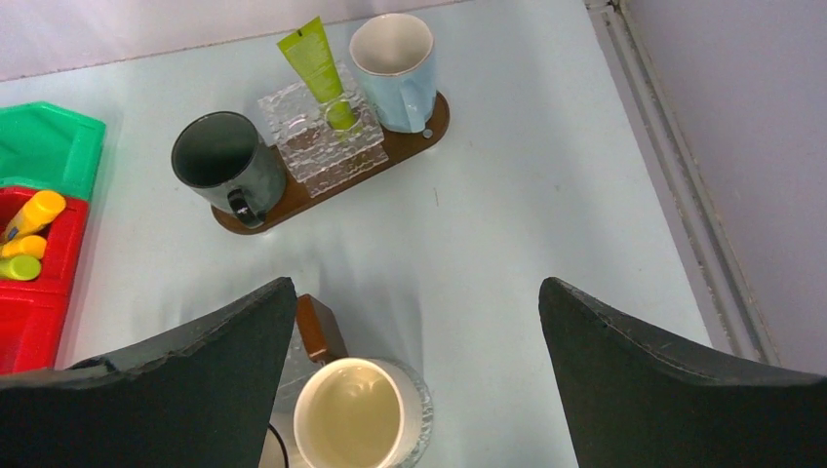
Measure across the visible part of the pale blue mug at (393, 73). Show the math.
True size ≈ 7.9 cm
Edge pixels: (356, 76), (435, 71)
Size in pixels = √((435 − 356)² + (76 − 71)²) = 79 px
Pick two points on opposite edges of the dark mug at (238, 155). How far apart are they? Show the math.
True size ≈ 8.6 cm
Edge pixels: (206, 198), (256, 132)
Size in pixels = √((256 − 206)² + (198 − 132)²) = 83 px
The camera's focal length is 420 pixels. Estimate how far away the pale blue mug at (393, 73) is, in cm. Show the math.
Depth = focal length × true size ÷ size in pixels = 420 × 7.9 ÷ 79 = 42.0 cm
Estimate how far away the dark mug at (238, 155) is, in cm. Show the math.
Depth = focal length × true size ÷ size in pixels = 420 × 8.6 ÷ 83 = 43.5 cm
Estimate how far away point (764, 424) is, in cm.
5.4
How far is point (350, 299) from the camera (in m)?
0.456
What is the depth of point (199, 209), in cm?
52.2
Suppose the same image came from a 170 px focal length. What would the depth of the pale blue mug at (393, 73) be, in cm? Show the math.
Depth = focal length × true size ÷ size in pixels = 170 × 7.9 ÷ 79 = 17.0 cm
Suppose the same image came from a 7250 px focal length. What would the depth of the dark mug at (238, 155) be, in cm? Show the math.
Depth = focal length × true size ÷ size in pixels = 7250 × 8.6 ÷ 83 = 751.2 cm
